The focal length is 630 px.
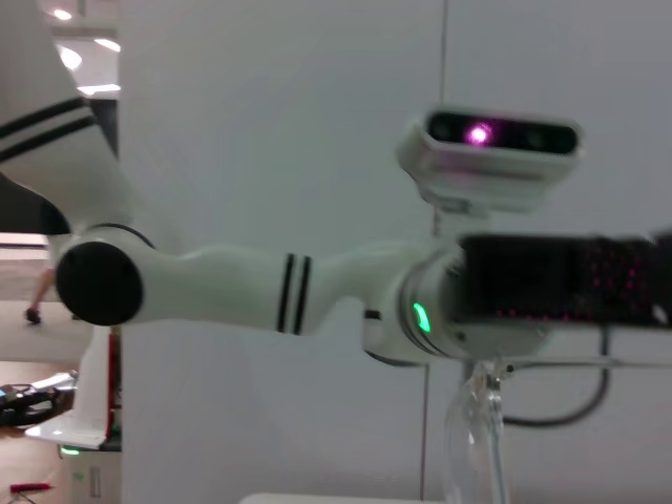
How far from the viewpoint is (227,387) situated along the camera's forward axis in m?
0.77

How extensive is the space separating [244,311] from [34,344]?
280.3 cm

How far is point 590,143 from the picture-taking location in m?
0.73

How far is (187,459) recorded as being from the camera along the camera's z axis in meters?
0.78

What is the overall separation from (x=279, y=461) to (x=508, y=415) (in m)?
0.28

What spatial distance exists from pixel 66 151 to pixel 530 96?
50.7 centimetres

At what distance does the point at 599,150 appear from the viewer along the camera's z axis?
73.2 cm

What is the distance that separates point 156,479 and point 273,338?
0.23 metres

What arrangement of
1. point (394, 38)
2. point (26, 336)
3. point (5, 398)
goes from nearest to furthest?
1. point (394, 38)
2. point (5, 398)
3. point (26, 336)

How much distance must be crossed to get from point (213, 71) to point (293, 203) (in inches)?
6.81

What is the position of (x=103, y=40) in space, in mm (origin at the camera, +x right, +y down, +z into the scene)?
(-1208, -1077, 3238)

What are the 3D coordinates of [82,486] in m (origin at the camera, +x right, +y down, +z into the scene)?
(-0.781, 0.699, 1.924)

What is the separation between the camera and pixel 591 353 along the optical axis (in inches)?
30.01

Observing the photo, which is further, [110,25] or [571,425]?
[110,25]

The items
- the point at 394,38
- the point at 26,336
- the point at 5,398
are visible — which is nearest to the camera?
the point at 394,38

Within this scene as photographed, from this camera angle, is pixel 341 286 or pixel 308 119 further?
pixel 308 119

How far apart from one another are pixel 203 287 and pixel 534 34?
19.19 inches

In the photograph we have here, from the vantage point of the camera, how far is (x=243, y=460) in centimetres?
78.3

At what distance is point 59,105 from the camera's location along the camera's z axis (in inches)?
16.69

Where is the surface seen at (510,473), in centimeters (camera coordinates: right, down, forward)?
(20.4, 26.6, 77.8)

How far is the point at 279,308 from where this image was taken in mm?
478

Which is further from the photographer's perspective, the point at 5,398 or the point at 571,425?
the point at 5,398

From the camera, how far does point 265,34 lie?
72.0cm
